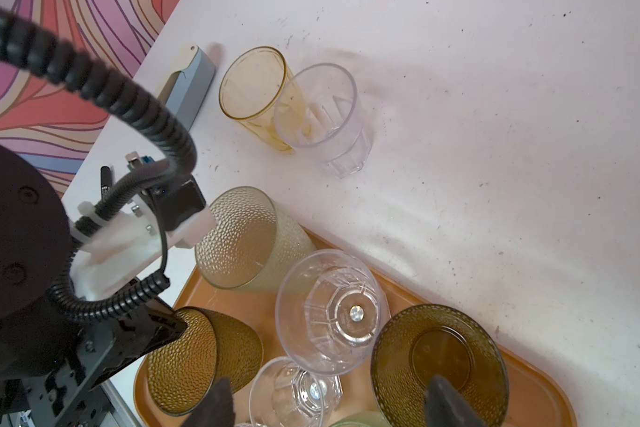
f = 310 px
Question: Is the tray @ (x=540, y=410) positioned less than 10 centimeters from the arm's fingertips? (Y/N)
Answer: N.

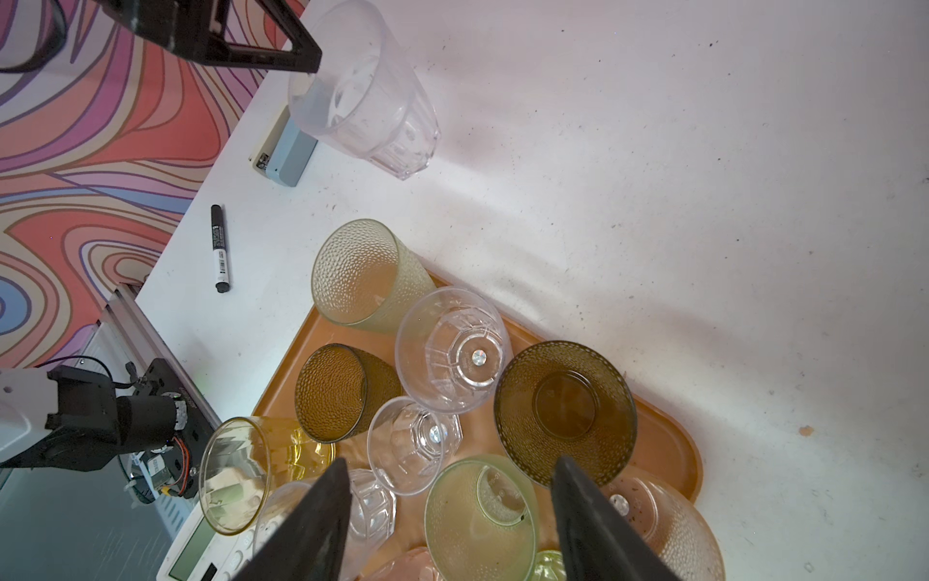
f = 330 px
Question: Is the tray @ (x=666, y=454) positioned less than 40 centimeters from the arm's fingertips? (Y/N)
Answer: Y.

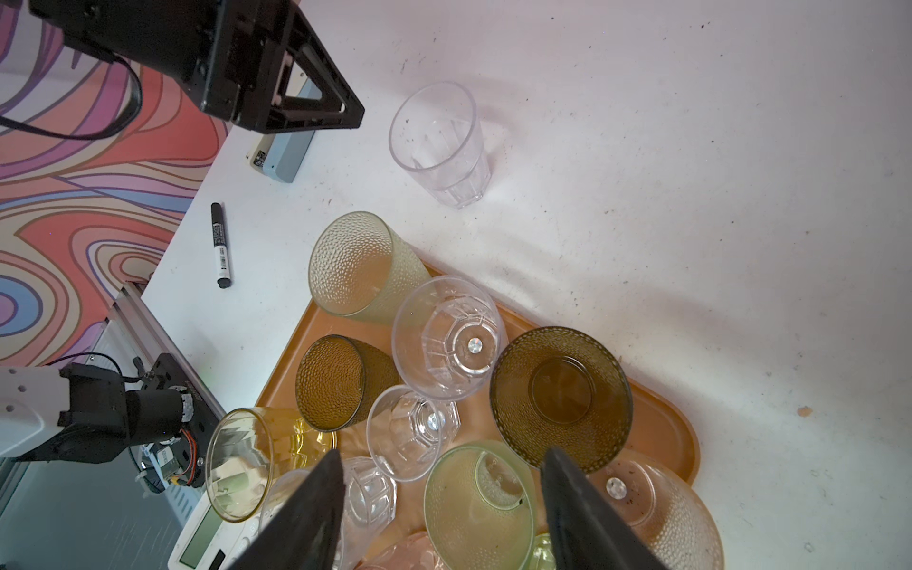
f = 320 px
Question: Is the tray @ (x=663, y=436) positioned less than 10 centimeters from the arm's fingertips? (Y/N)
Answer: N.

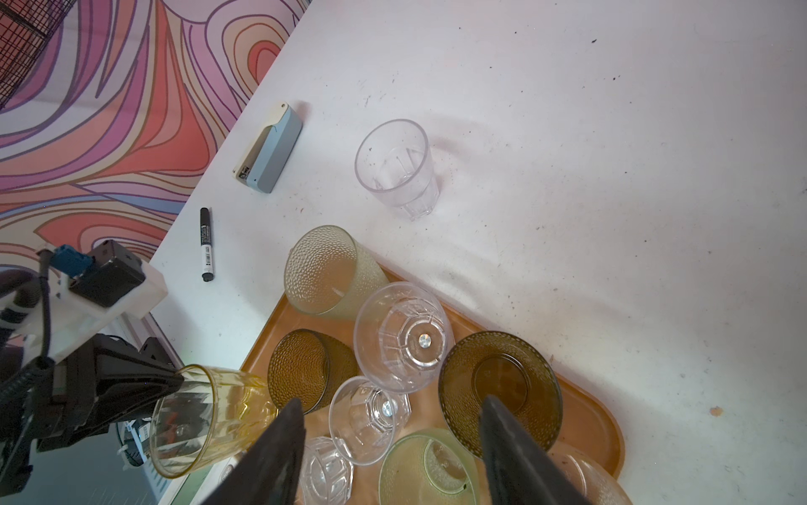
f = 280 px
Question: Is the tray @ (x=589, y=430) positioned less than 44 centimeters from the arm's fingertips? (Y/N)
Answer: Y.

